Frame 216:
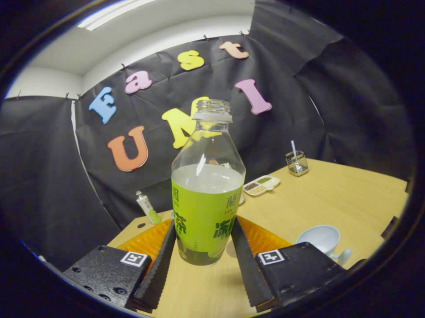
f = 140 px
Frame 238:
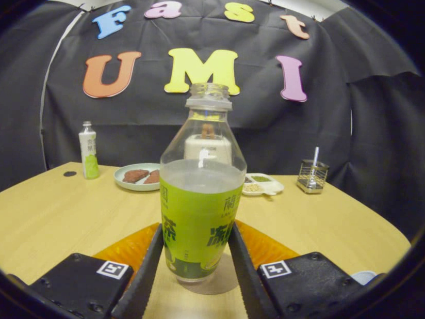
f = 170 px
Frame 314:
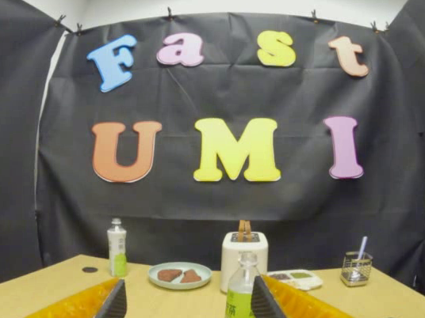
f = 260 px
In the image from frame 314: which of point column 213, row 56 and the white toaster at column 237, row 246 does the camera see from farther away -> point column 213, row 56
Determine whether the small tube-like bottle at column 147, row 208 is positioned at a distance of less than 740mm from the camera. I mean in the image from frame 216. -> yep
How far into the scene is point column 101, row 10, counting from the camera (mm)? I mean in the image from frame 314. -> 1457mm
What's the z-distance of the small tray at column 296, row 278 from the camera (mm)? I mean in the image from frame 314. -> 657mm
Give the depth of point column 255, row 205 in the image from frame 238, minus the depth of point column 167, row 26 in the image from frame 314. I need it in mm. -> -807mm
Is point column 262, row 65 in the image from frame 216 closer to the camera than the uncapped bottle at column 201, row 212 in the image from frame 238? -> nope
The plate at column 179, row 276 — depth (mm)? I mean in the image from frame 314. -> 696mm
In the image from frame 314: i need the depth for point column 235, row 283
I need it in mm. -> 363mm
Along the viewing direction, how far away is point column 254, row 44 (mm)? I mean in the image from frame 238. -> 639mm
